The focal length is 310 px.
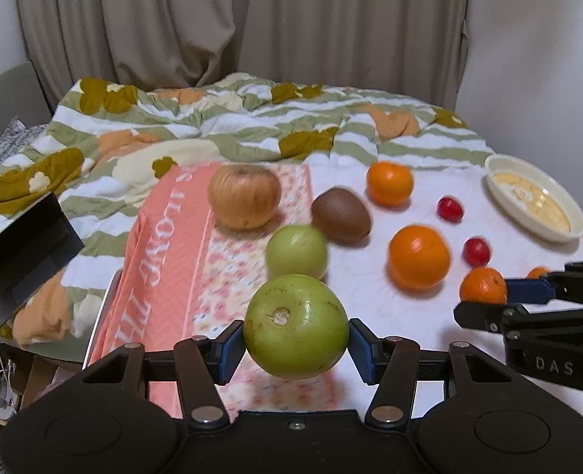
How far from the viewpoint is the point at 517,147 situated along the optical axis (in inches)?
36.32

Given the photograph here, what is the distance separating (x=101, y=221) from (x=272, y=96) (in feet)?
2.56

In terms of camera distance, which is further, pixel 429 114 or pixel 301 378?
pixel 429 114

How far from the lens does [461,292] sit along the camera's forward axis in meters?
0.18

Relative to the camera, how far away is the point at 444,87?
4.231ft

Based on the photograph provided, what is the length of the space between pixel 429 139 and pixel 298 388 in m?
0.96

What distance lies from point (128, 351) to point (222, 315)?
0.15 meters

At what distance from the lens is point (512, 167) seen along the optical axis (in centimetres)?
42.6

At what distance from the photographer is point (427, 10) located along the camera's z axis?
1.06 meters

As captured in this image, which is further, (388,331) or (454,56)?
(454,56)

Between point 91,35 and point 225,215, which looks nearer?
point 225,215

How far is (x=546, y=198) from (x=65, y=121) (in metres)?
1.33

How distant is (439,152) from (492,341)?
793mm

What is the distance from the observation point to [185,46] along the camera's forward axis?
42.65 inches

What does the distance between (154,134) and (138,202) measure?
0.28m

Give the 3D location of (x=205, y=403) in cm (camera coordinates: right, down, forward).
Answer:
(-2.1, 4.0, 6.4)

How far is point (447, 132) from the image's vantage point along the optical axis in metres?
0.96

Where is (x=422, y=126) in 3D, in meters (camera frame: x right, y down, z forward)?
(0.465, -0.400, 0.973)

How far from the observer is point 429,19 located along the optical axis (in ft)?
3.61

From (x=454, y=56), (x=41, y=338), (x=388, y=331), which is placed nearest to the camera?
(x=388, y=331)

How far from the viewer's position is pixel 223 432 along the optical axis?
5.5cm

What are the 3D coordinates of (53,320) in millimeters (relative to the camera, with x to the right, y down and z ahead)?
(-471, 155, 450)

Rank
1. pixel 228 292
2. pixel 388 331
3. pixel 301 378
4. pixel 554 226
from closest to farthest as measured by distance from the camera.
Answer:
pixel 301 378 → pixel 388 331 → pixel 228 292 → pixel 554 226
